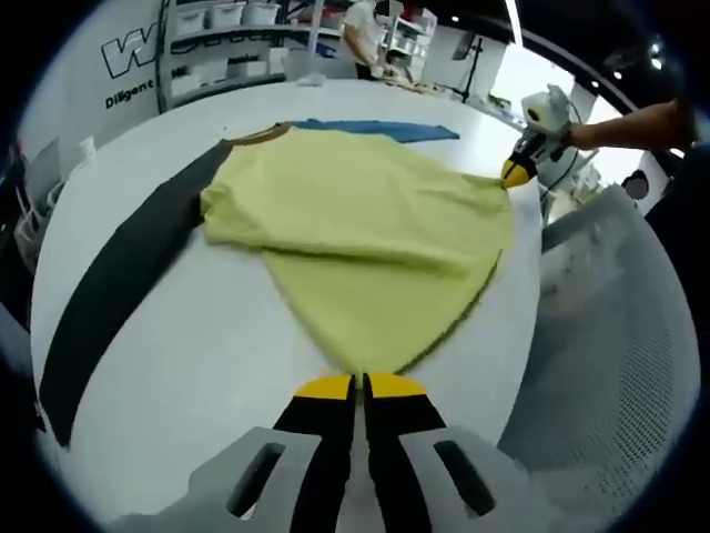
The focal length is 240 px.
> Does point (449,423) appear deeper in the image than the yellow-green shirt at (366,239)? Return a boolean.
False
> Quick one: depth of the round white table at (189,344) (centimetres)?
12.4
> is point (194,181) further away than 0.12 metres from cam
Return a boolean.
True
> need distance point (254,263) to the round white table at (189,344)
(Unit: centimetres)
8.3
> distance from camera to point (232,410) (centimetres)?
10.6
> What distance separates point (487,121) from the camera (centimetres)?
103.4
